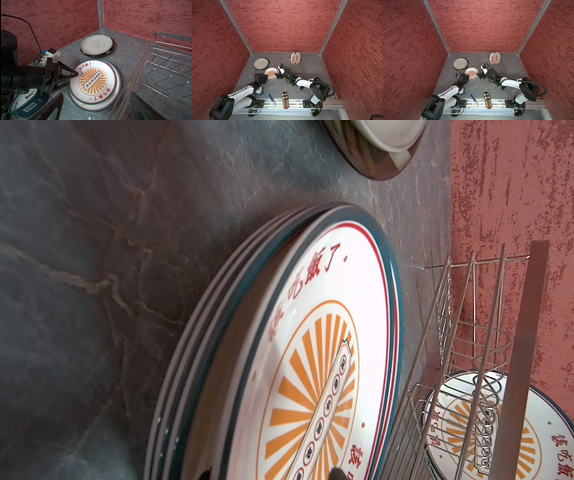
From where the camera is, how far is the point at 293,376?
13.1 cm

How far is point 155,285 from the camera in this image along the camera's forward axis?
10.6 cm

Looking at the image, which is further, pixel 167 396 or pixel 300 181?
pixel 300 181

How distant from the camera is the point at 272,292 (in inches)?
3.62

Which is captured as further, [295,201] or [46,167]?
[295,201]

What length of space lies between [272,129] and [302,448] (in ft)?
0.475

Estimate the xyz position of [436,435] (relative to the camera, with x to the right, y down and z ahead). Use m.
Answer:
(0.201, 0.172, 0.402)

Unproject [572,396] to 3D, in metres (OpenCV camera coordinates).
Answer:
(0.523, 0.166, 0.561)

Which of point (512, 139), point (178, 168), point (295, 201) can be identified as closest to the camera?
point (178, 168)

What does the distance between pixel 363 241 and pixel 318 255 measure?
0.040m

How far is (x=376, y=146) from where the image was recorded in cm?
16.8

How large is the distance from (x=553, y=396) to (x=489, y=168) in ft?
1.425

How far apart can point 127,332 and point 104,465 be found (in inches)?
1.71

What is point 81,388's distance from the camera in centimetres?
8.9

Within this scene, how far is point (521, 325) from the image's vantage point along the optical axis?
10.27 inches

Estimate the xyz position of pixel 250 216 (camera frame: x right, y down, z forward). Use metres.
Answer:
(-0.018, -0.036, 0.141)

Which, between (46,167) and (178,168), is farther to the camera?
(178,168)

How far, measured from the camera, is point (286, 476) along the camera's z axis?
13.0cm

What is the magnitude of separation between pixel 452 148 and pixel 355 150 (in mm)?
380

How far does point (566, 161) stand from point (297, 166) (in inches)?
16.47

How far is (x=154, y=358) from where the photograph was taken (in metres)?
0.108

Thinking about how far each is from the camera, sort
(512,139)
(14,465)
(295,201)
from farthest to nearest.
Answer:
(512,139)
(295,201)
(14,465)

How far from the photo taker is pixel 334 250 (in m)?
0.138
